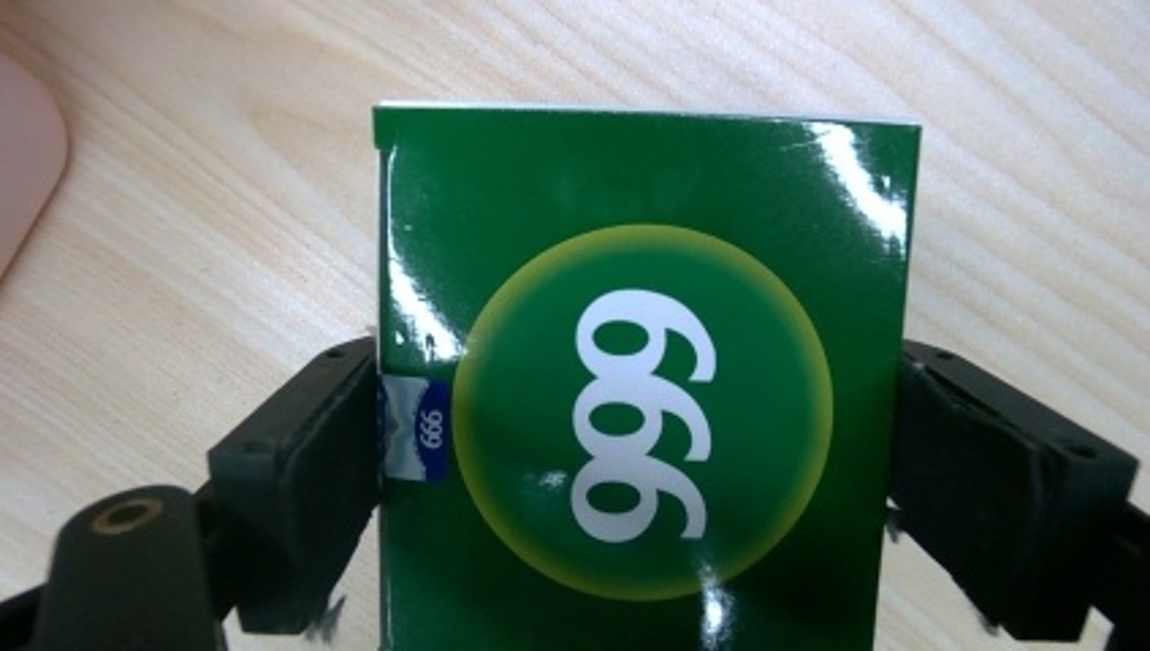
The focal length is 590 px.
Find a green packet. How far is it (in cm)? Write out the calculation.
Location: (644, 261)
Opposite edges: (386, 378), (893, 378)
Apparent size = 893 - 386 = 507 px
Physical size: about 6.5 cm
Distance = focal length * physical size / apparent size = 590 * 6.5 / 507 = 7.6 cm
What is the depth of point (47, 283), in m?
0.159
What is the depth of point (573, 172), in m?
0.073
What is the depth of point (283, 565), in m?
0.061
